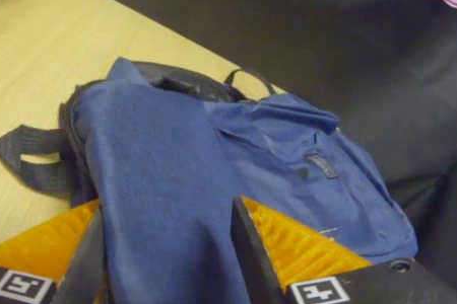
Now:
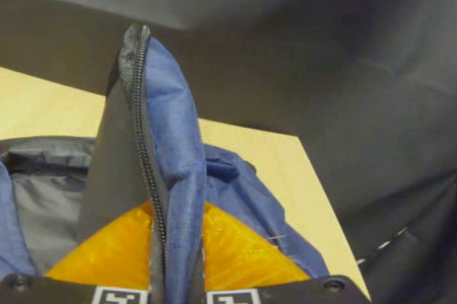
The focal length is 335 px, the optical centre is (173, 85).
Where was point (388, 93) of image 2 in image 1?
[415, 95]
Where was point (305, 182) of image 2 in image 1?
hidden
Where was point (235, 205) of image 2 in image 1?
[339, 154]
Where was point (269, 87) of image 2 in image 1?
[332, 64]
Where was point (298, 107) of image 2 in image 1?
[341, 88]
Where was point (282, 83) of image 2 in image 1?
[344, 63]
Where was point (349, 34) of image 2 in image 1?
[408, 40]
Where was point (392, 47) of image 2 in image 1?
[432, 59]
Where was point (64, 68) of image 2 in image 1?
out of view
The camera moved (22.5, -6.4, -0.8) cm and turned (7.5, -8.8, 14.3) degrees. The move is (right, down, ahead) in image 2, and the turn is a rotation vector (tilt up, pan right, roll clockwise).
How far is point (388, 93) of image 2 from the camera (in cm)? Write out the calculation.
Same point in image 1: (415, 95)
Lens distortion: too large to triangulate
Depth ≈ 51.6 cm
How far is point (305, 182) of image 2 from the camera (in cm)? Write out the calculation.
Same point in image 1: hidden, so can't triangulate
Depth ≈ 49.4 cm
